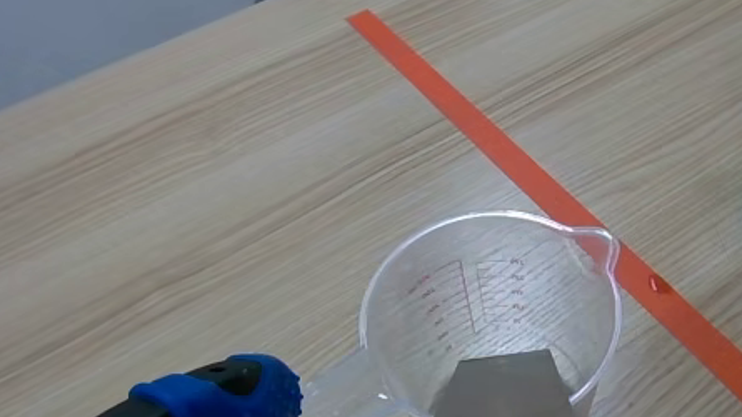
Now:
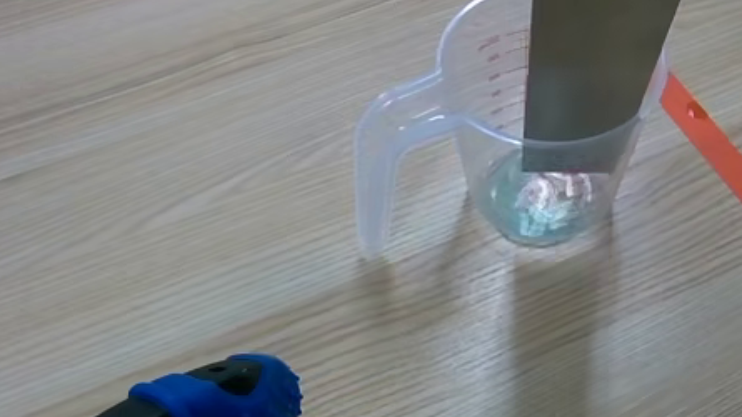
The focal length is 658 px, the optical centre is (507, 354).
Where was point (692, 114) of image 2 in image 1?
[655, 288]
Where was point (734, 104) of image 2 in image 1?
[698, 270]
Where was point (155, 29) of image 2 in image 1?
[69, 281]
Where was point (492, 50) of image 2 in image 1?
[426, 288]
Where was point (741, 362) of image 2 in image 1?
out of view
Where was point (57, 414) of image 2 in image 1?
out of view
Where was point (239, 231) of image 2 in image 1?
out of view
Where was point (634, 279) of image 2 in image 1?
out of view
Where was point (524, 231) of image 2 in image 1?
out of view
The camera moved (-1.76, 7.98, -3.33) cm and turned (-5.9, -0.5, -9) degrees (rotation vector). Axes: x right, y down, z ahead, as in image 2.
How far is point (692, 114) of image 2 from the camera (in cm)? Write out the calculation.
In image 1: (655, 288)
Lens distortion: small
Without the rotation = (655, 288) rotated by (5.9, 0.5, 9) degrees = (677, 244)
Shift in y = 244 − 114 = 130 px
Pixels from centre = 244 − 354 = -110 px
Depth = (focal length × move down − pixels from centre × move ahead) ÷ shift = (658 × 7.98 − (-110) × (-3.33)) ÷ 130 = (5250.84 − 366.3) ÷ 130 = 4884.54 ÷ 130 = 37.6 cm
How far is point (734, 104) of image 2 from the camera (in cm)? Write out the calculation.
In image 1: (698, 270)
Lens distortion: small
Without the rotation = (698, 270) rotated by (5.9, 0.5, 9) degrees = (724, 232)
Shift in y = 232 − 104 = 128 px
Pixels from centre = 232 − 354 = -122 px
Depth = (focal length × move down − pixels from centre × move ahead) ÷ shift = (658 × 7.98 − (-122) × (-3.33)) ÷ 128 = (5250.84 − 406.26) ÷ 128 = 4844.58 ÷ 128 = 37.8 cm
